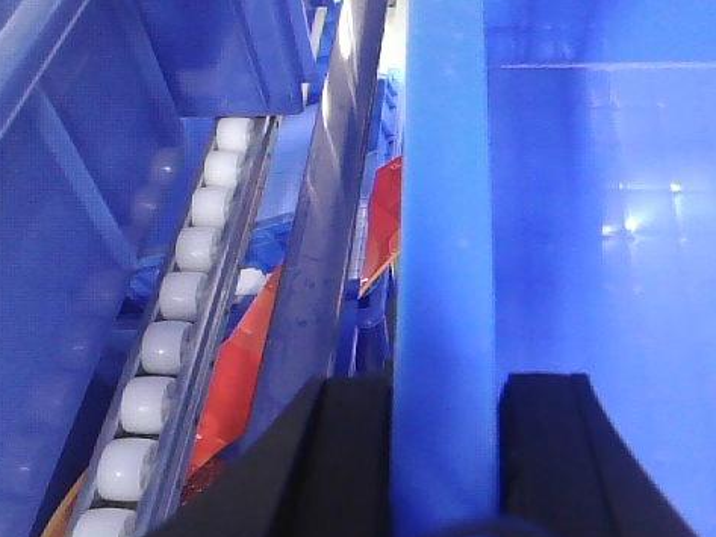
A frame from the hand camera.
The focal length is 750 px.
**Say the white roller track is blown rightward. Does it drift toward the edge or the middle of the image?**
The middle

**Suppose a camera move to centre the white roller track is too small. Which side of centre will the white roller track still be on, left or right?**
Left

